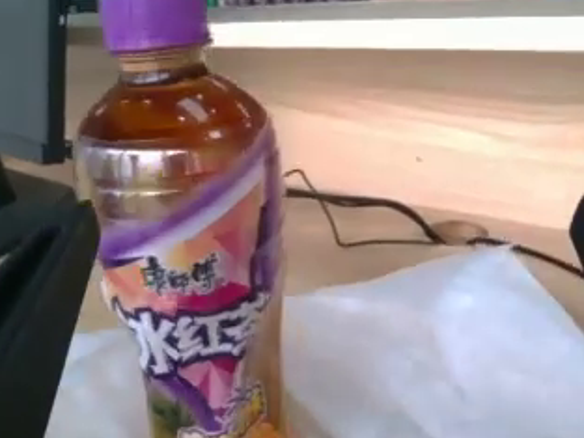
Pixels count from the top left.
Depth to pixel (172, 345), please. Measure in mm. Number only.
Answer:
191
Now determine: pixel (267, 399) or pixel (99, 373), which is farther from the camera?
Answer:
pixel (99, 373)
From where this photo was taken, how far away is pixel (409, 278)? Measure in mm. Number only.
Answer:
307
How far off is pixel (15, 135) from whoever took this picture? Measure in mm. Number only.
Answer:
451
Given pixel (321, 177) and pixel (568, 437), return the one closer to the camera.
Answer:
pixel (568, 437)
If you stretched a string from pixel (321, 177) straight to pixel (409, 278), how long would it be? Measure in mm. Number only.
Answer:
313
